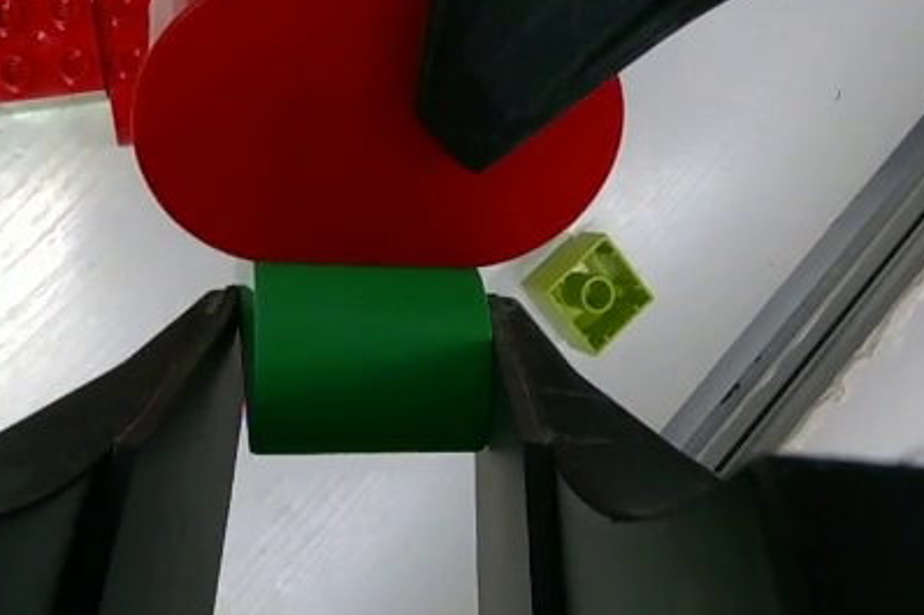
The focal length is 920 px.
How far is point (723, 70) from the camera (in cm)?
36.3
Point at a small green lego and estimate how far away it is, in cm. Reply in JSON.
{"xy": [583, 286], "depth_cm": 32.5}
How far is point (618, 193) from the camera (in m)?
0.351
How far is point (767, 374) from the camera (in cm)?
37.2
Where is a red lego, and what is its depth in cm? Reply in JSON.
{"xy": [38, 31], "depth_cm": 25.9}
